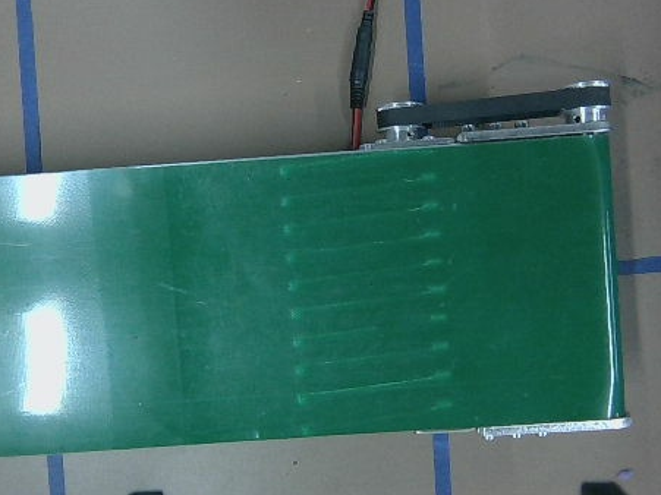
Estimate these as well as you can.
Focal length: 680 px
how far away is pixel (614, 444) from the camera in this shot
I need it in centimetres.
42.5 centimetres
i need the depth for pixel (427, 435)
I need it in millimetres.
424 millimetres
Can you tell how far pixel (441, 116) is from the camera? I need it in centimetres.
37.2 centimetres
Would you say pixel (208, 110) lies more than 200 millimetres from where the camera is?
Yes
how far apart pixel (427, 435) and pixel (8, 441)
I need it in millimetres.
241 millimetres
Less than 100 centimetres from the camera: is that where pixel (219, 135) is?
Yes
